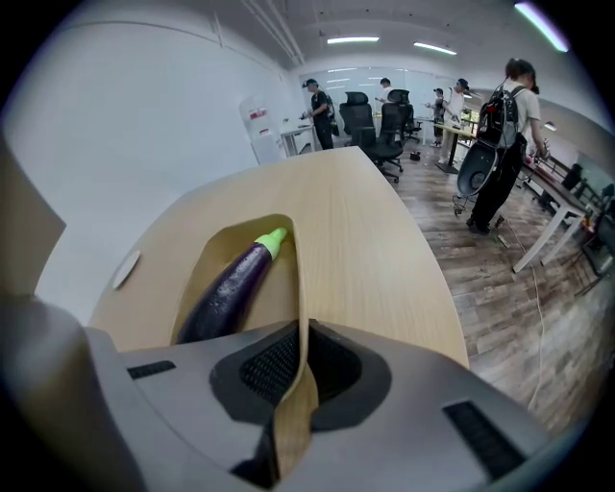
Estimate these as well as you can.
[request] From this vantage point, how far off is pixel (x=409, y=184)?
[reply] 151.5 centimetres
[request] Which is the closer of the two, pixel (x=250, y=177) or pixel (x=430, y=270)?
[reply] Pixel (x=430, y=270)
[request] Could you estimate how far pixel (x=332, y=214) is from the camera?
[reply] 21.2 centimetres
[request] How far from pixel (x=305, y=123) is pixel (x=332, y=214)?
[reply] 439.7 centimetres
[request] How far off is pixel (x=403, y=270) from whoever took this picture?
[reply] 12.8 centimetres
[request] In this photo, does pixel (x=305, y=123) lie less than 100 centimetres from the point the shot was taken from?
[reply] No
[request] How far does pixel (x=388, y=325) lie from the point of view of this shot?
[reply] 9.9 centimetres
